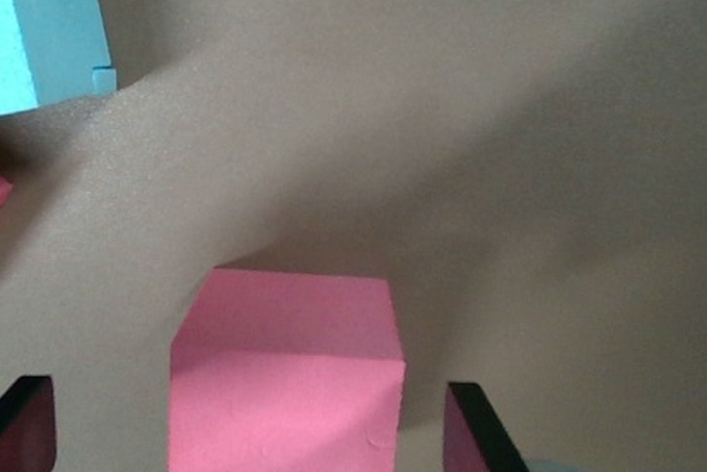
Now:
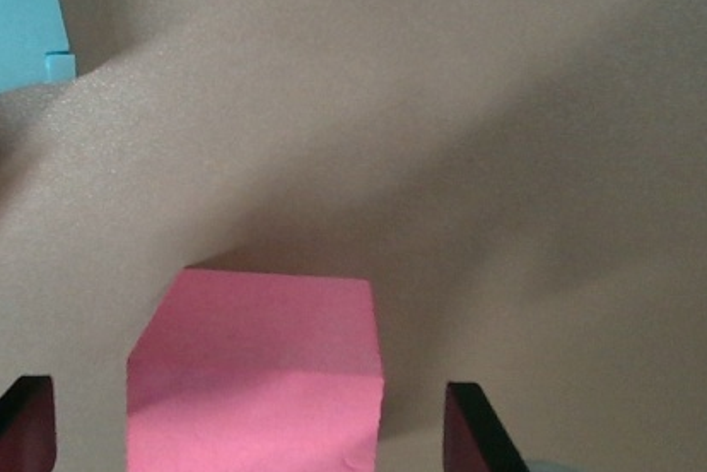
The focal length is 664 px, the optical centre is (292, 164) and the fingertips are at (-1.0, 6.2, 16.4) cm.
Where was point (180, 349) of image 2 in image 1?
[212, 342]
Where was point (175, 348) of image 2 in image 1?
[207, 340]
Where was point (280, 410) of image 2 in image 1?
[309, 393]
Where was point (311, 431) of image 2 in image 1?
[338, 412]
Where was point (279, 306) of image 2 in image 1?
[304, 302]
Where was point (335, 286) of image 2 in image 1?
[356, 284]
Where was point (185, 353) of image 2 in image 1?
[217, 344]
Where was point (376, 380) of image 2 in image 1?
[398, 364]
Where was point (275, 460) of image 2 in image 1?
[305, 439]
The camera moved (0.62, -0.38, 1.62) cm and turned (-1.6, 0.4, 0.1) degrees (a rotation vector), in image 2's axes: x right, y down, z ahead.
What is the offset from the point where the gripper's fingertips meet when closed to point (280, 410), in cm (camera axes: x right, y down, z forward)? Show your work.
Same point in image 1: (309, 393)
Lens distortion: small
With the camera's turn undone = (309, 393) rotated by (1.6, -0.4, -0.1) degrees = (305, 372)
Disparity in y = 372 − 410 = -38 px
Pixels from centre = 372 − 164 = 208 px
Depth = (focal length × move down − pixels from centre × move ahead) ÷ disparity = (664 × (-0.38) − 208 × 1.62) ÷ (-38) = (-252.32 − 336.96) ÷ (-38) = -589.28 ÷ (-38) = 15.5 cm
Right of the camera = (x − centre x) × depth ÷ focal length = (280 − 292) × 15.5 ÷ 664 = -0.3 cm
Down from the camera = (y − centre y) × depth ÷ focal length = (410 − 164) × 15.5 ÷ 664 = 5.7 cm
Offset = (right, down, depth) − fingertips = (-0.3, 5.7, 15.5) − (-1.0, 6.2, 16.4) = (0.7, -0.5, -0.9) cm
Would closing now pinch that exact spot? yes
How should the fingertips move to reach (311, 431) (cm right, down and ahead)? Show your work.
Same point in image 1: (338, 412)
Lens distortion: small
With the camera's turn undone = (338, 412) rotated by (1.6, -0.4, -0.1) degrees = (333, 391)
Disparity in y = 391 − 431 = -40 px
Pixels from centre = 391 − 164 = 227 px
Depth = (focal length × move down − pixels from centre × move ahead) ÷ disparity = (664 × (-0.38) − 227 × 1.62) ÷ (-40) = (-252.32 − 367.74) ÷ (-40) = -620.06 ÷ (-40) = 15.5 cm
Right of the camera = (x − centre x) × depth ÷ focal length = (311 − 292) × 15.5 ÷ 664 = 0.4 cm
Down from the camera = (y − centre y) × depth ÷ focal length = (431 − 164) × 15.5 ÷ 664 = 6.2 cm
Offset = (right, down, depth) − fingertips = (0.4, 6.2, 15.5) − (-1.0, 6.2, 16.4) = (1.4, 0.0, -0.9) cm
Would closing now pinch that exact spot? yes
